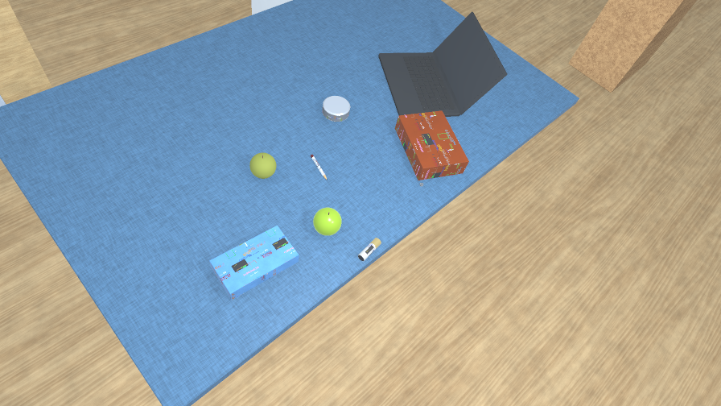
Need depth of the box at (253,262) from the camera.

1.08 m

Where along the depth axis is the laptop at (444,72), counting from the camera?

1.61 m

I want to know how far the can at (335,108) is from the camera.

1.41 m

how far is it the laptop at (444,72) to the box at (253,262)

0.96 m

